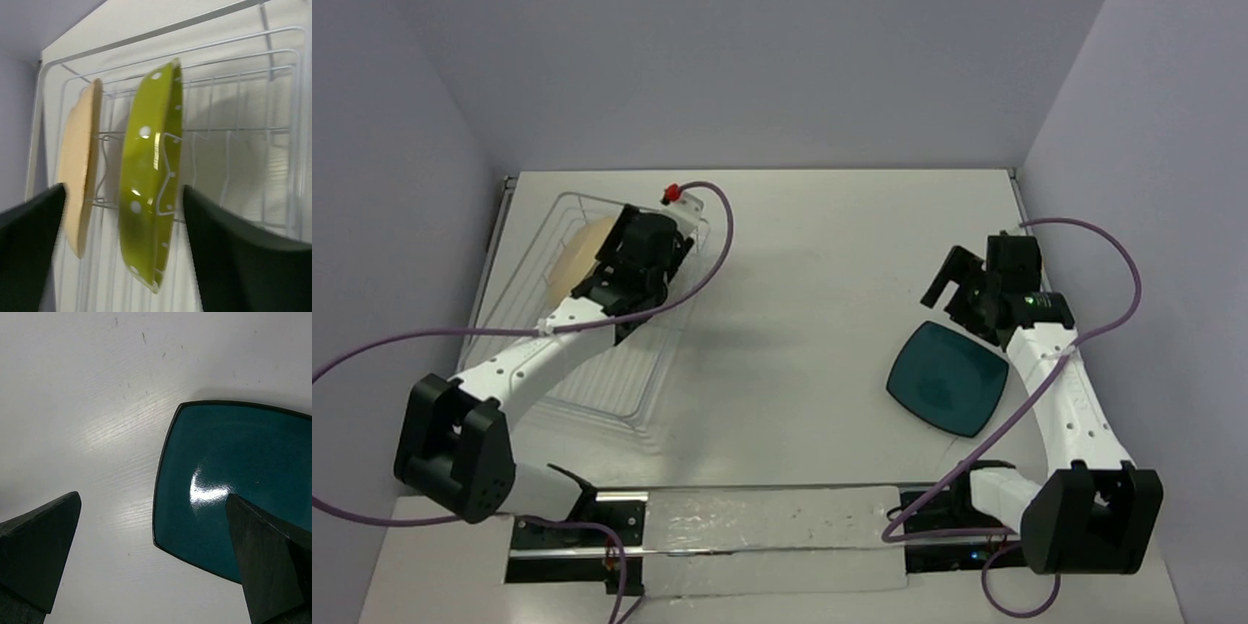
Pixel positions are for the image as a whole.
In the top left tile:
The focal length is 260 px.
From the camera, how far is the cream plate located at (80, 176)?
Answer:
The cream plate located at (80, 176) has a depth from the camera of 21.5 cm.
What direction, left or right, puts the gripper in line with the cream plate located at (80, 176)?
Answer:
Compared with the jaws, the cream plate located at (80, 176) is off to the left.
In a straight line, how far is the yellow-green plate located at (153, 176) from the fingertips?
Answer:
The gap from the gripper tips to the yellow-green plate located at (153, 176) is around 2.0 cm.
